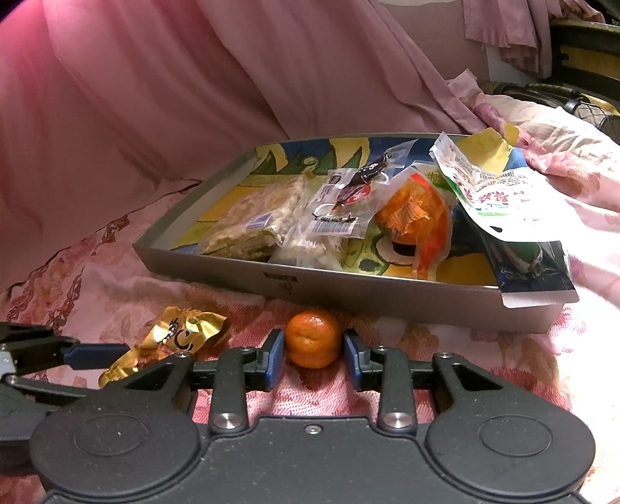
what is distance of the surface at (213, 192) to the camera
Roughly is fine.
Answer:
36 cm
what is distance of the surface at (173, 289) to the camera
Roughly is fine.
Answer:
22 cm
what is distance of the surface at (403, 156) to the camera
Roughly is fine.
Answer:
24 cm
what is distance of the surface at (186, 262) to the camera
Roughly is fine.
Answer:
22 cm
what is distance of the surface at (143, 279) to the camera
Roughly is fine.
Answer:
24 cm
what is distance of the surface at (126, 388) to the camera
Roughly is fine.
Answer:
6 cm
